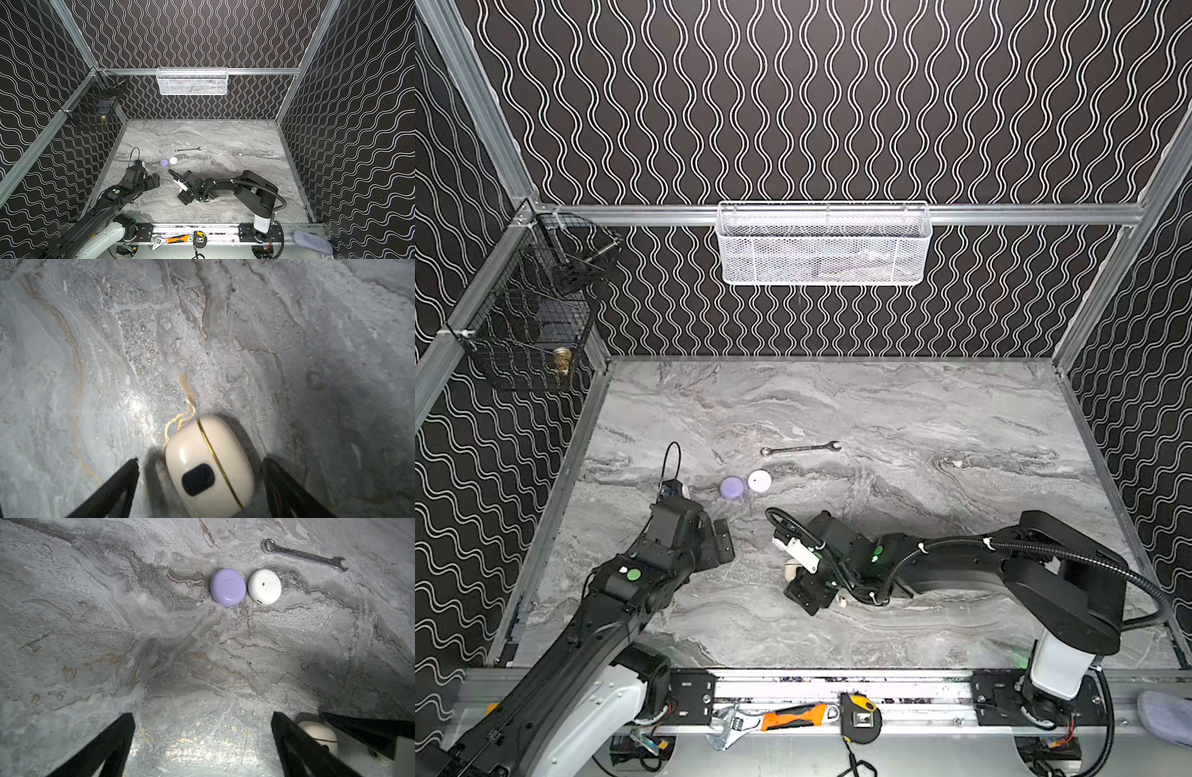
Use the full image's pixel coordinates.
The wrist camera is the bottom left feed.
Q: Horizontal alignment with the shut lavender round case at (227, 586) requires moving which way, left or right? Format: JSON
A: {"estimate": "right"}
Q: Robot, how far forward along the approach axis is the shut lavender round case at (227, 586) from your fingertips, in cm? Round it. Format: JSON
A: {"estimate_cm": 14}
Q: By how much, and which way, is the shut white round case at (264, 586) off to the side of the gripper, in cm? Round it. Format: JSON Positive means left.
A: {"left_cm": -9}
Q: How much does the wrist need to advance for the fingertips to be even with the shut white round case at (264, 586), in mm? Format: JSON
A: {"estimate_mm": 151}
